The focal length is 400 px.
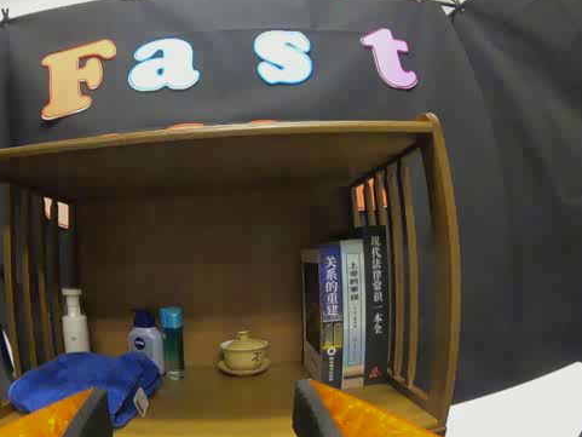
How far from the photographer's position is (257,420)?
45.3cm

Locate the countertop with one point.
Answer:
[217,403]

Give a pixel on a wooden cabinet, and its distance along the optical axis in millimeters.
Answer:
(206, 264), 745 millimeters

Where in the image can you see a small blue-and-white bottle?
(145, 340)

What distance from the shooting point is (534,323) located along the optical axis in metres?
1.25

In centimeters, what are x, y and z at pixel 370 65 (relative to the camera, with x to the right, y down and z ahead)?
(31.2, -62.2, 131.9)

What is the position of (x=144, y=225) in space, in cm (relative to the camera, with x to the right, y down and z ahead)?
(-28.4, 1.5, 73.6)

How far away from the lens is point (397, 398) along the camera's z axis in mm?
501

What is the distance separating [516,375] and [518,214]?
2.218 ft

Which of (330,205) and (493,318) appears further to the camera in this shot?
(493,318)

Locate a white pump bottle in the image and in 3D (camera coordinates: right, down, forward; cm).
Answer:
[74, 322], at (-36.6, 20.8, 58.7)

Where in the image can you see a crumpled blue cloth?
(85, 383)

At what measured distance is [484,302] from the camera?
1.23 metres

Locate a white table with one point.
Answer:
(568, 414)

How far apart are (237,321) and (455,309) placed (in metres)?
0.45

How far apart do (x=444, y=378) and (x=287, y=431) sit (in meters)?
0.20

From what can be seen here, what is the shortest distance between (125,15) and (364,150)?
126.6 centimetres

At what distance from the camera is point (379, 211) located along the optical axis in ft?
2.08

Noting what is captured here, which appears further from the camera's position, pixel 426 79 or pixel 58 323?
pixel 426 79

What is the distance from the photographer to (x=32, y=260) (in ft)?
1.69

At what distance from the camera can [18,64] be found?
1.14 m

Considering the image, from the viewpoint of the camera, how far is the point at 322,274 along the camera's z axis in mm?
584

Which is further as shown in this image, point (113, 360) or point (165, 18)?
point (165, 18)
